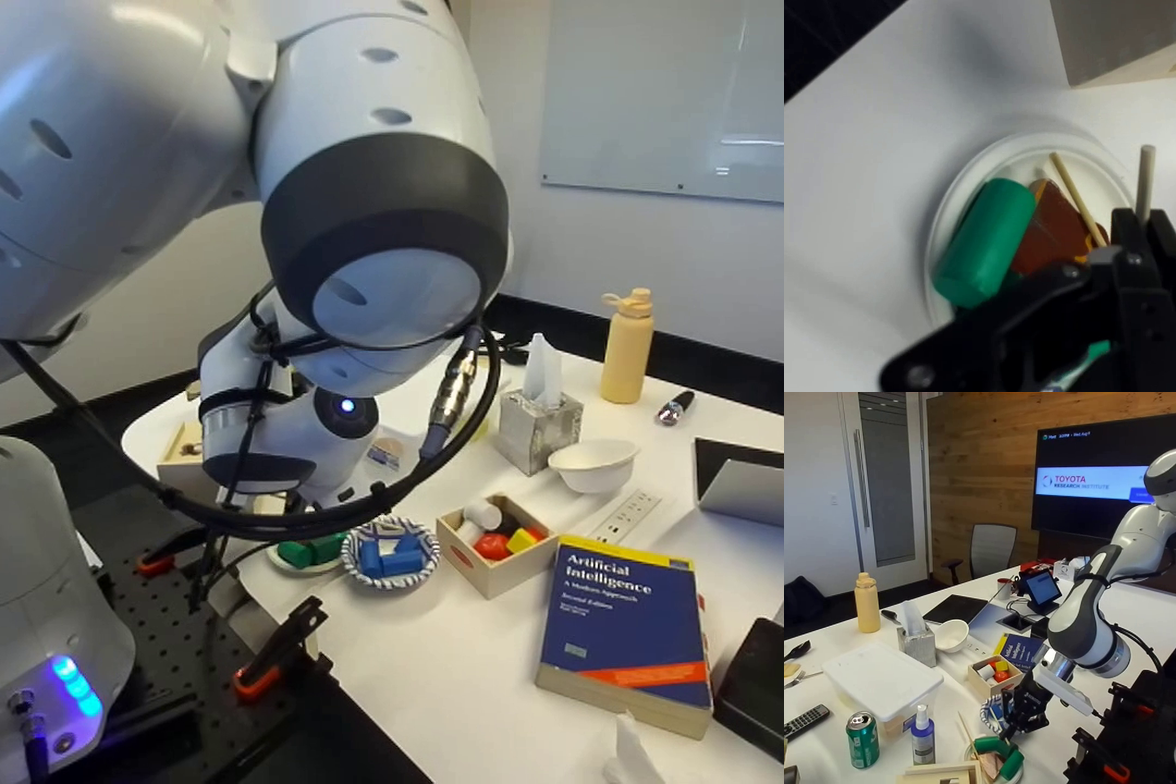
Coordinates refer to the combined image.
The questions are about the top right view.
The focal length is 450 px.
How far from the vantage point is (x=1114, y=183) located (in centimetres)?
29.7

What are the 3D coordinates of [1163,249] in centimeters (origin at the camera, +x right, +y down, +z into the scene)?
(5.6, 1.6, 13.1)

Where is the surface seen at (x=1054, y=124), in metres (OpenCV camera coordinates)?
(0.047, -0.045, 0.282)

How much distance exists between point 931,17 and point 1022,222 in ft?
0.400

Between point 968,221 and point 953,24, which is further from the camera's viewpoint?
point 953,24

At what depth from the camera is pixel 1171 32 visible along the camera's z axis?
0.678ft

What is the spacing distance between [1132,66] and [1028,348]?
0.197m

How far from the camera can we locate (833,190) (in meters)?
0.229

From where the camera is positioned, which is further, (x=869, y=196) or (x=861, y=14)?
(x=861, y=14)

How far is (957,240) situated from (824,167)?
71 millimetres

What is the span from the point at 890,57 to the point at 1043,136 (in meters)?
0.095

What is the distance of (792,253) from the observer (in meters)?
0.221

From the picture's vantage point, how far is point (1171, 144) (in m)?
0.325

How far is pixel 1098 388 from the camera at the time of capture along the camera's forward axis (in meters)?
0.083

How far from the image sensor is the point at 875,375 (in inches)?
9.13

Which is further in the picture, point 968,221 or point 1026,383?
point 968,221

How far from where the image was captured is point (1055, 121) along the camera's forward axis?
0.283 m
